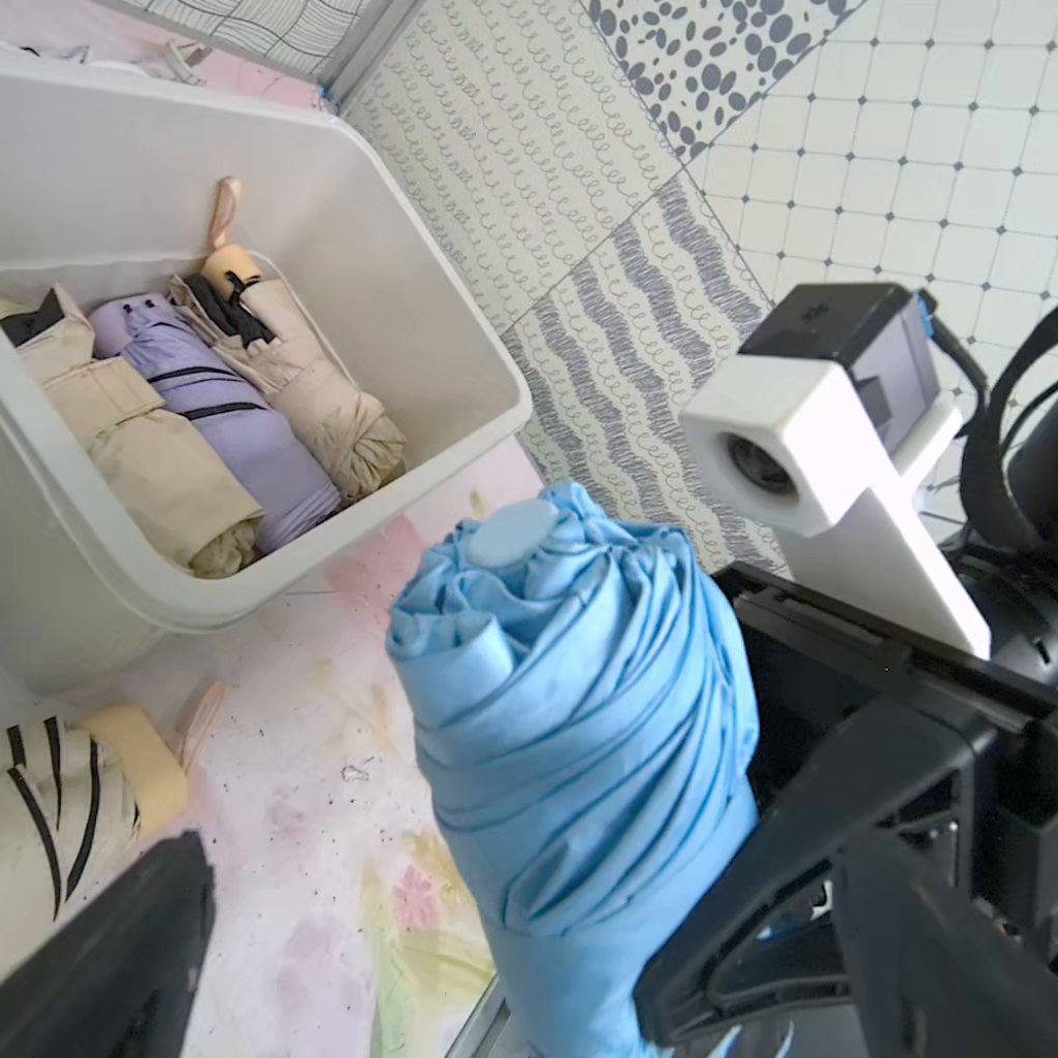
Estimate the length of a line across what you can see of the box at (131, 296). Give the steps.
Real span ≈ 21.5 cm
Edges: (23, 54), (268, 600)
Span in the image = √((268 − 23)² + (600 − 54)²) = 598 px
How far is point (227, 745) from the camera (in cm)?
35.0
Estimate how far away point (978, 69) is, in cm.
53.6
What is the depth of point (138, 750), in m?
0.291
